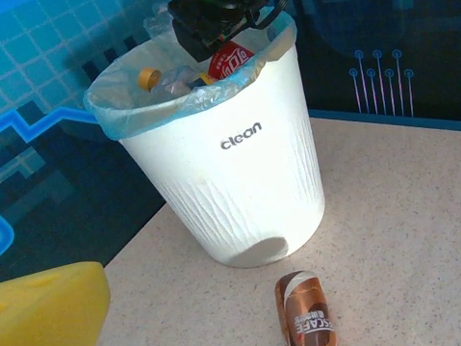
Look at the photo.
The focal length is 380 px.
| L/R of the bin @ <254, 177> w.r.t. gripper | left |
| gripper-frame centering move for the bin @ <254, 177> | 4.0 cm left; 15.9 cm down |
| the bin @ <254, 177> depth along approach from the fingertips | 31.0 cm |
